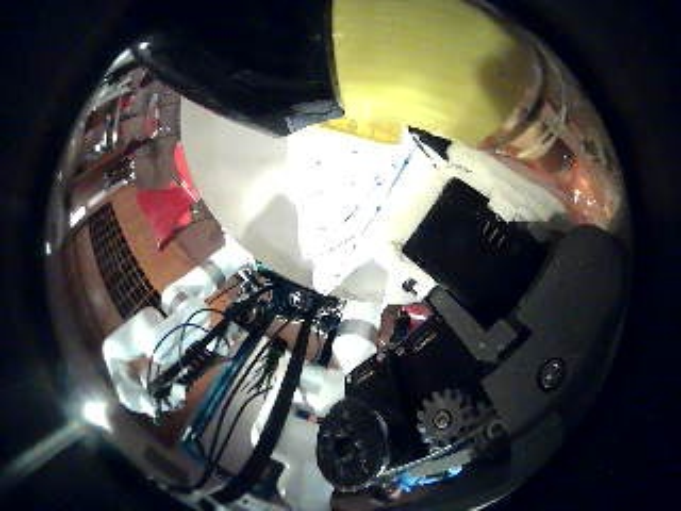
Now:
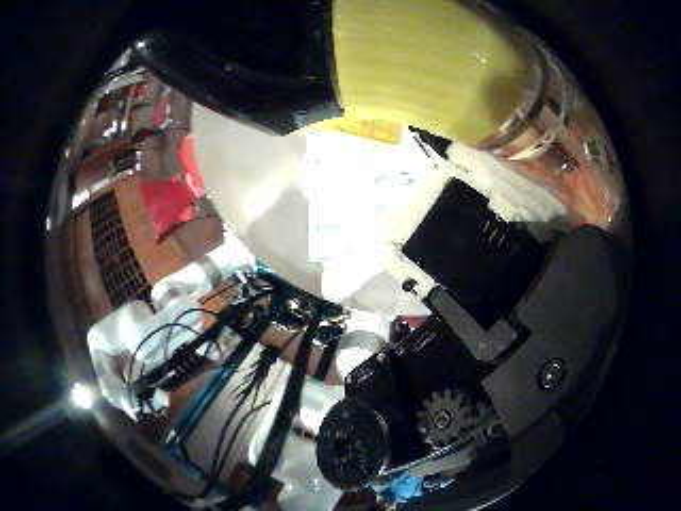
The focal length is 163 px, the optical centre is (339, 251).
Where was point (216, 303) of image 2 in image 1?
[221, 302]
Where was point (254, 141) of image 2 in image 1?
[243, 147]
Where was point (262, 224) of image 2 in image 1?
[261, 224]
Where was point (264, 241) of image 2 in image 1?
[263, 240]
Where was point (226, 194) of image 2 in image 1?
[223, 197]
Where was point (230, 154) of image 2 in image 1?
[223, 160]
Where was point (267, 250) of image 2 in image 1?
[266, 248]
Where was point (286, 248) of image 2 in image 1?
[282, 245]
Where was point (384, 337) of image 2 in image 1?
[378, 324]
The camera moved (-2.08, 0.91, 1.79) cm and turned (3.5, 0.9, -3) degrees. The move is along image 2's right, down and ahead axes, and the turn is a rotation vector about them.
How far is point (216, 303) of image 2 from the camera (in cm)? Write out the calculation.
Same point in image 1: (221, 302)
Lens distortion: too large to triangulate
Depth by eye ≈ 218.0 cm
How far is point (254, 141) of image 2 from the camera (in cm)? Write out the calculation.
Same point in image 1: (243, 147)
Lens distortion: too large to triangulate
Depth by eye ≈ 24.9 cm
